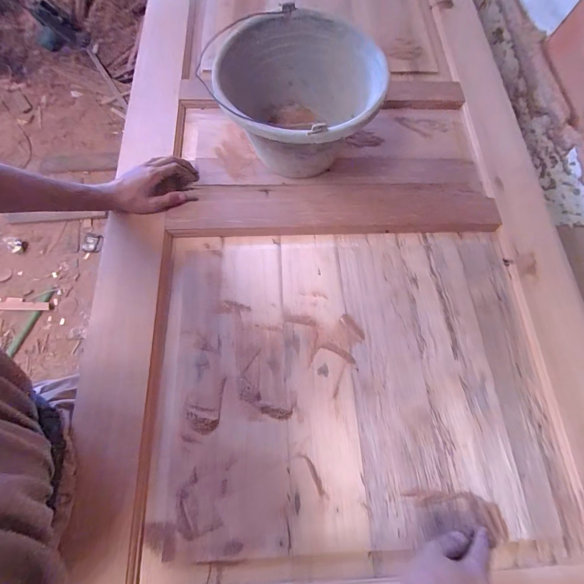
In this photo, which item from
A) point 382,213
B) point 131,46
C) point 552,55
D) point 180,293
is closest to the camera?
point 180,293

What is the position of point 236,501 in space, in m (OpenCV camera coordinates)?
(-0.075, 0.280, 0.398)

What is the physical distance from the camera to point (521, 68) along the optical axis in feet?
2.41

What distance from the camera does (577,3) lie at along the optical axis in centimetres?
62.6

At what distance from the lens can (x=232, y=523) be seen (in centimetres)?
39.1

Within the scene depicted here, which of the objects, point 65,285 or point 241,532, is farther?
point 65,285

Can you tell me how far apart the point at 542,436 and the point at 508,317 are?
0.18 metres

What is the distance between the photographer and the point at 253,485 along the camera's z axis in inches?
15.91

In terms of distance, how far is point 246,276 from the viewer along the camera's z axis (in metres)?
0.49

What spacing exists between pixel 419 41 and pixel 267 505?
3.190 ft

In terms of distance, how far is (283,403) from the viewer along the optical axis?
0.43m

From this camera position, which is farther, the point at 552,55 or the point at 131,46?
the point at 131,46

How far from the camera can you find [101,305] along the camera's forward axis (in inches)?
19.73

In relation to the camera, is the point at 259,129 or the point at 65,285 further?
the point at 65,285

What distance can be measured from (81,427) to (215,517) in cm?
22.9

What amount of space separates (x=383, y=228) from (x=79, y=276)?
1.58 m

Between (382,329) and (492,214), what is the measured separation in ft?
1.03

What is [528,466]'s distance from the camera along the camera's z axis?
420mm

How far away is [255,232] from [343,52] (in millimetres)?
344

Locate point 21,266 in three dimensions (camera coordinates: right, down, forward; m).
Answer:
(-1.416, -0.136, 1.502)

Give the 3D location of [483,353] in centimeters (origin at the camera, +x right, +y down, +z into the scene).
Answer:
(30.0, 9.5, 45.4)

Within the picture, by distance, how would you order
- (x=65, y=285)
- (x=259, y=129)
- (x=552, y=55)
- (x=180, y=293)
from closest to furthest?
(x=259, y=129)
(x=180, y=293)
(x=552, y=55)
(x=65, y=285)

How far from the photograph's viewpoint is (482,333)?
0.46 meters
